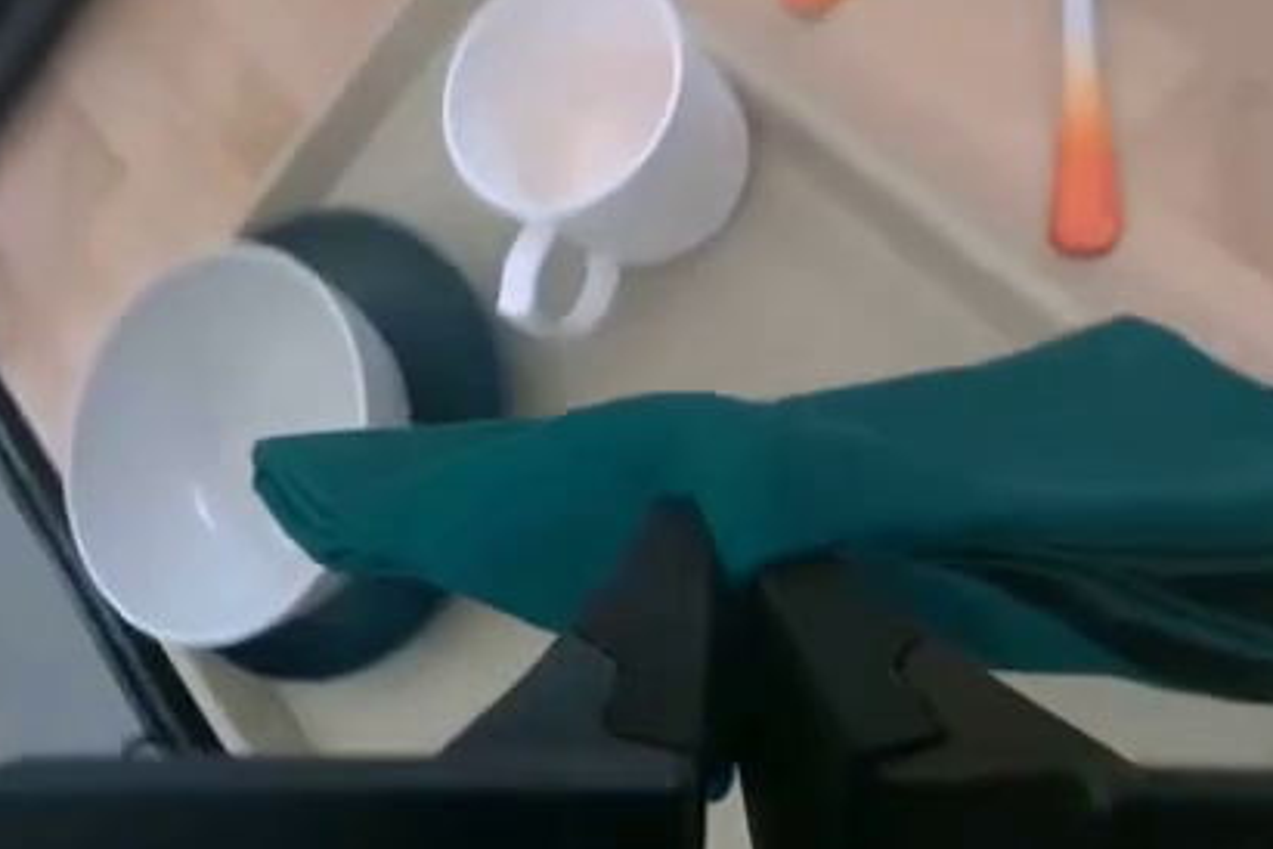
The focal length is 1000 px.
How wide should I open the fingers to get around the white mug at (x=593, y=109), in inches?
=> roughly 3.3 inches
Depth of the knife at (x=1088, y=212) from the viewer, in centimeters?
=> roughly 33.0 centimeters
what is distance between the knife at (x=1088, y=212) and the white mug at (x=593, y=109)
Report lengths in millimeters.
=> roughly 169 millimeters
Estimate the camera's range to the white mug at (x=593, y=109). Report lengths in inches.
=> roughly 13.4 inches
